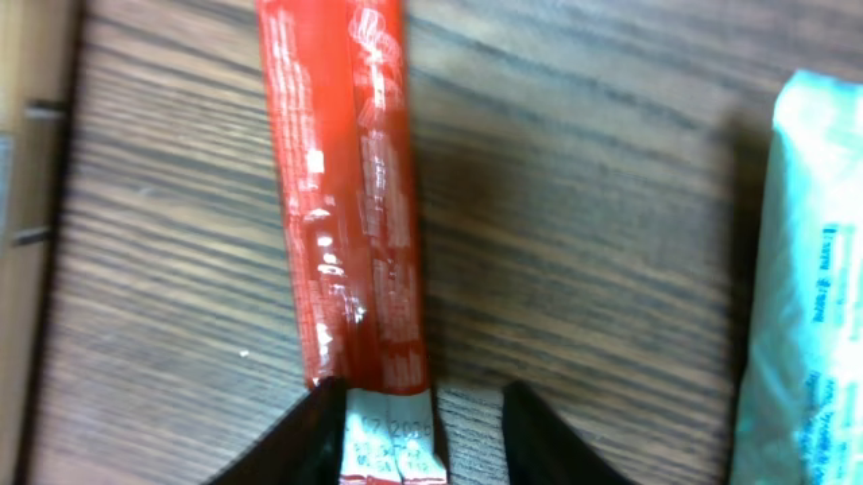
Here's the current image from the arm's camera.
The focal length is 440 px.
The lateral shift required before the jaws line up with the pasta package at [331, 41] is 2 cm left.
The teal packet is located 7 cm from the end effector's fingertips.
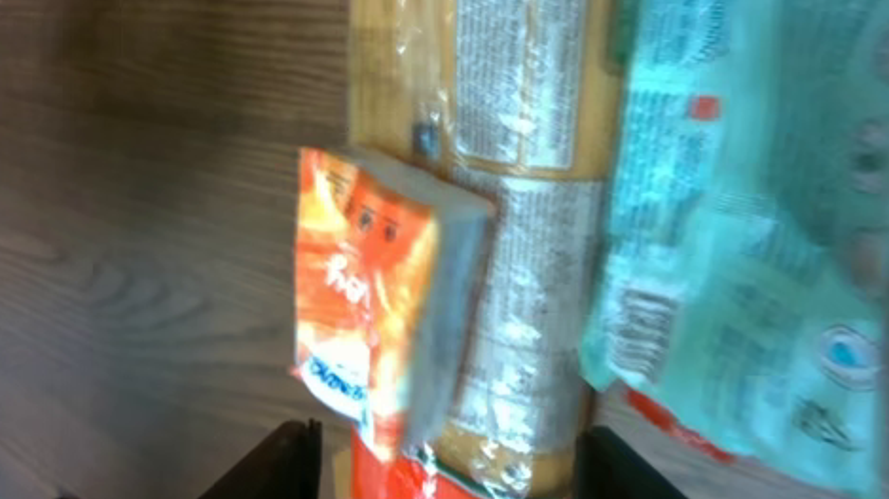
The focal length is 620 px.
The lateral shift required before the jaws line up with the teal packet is 7 cm right.
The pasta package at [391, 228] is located 7 cm from the end effector's fingertips.
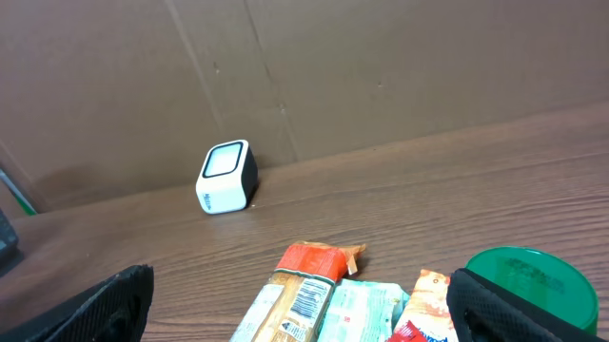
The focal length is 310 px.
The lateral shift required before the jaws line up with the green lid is 14 cm right.
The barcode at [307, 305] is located 20 cm from the end effector's fingertips.
